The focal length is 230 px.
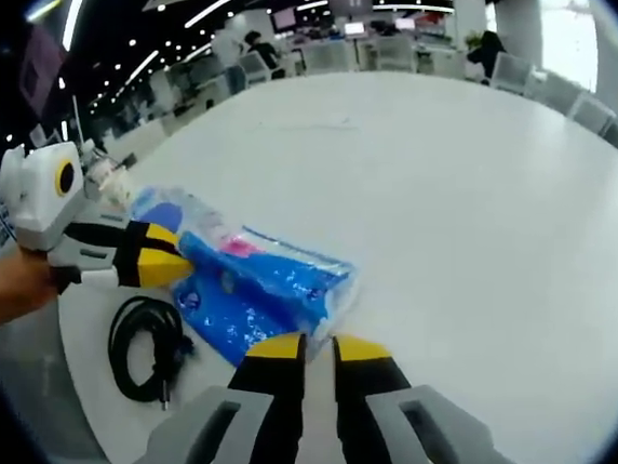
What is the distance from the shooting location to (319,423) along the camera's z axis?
3.96 inches

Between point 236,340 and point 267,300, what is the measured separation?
0.042 metres

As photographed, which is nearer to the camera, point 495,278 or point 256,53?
point 495,278

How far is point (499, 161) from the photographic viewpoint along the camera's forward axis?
0.721 feet

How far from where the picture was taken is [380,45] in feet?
6.768

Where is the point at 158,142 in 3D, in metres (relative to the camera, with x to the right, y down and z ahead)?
(-1.415, -0.839, 1.686)

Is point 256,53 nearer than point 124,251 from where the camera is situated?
No

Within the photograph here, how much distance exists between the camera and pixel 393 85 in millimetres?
522

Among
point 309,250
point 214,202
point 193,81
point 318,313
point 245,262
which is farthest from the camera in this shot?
point 193,81

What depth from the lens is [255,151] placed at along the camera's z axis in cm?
35.8

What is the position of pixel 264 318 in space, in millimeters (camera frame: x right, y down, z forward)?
(-30, 57, 142)

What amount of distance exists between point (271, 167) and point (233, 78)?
11.783 feet

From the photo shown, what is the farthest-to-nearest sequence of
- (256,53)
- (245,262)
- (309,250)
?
(256,53) > (309,250) > (245,262)

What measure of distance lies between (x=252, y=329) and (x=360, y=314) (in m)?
0.074

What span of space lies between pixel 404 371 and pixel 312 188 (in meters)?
0.199

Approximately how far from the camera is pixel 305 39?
2.557m

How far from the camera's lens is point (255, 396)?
0.186ft

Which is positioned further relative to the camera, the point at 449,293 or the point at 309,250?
the point at 309,250

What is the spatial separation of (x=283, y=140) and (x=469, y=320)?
36.3 cm

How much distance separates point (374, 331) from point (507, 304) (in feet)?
0.345

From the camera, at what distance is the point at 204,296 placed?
167mm

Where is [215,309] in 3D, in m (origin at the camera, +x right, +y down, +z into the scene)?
(-0.072, 0.059, 0.158)

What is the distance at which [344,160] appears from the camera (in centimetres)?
27.8
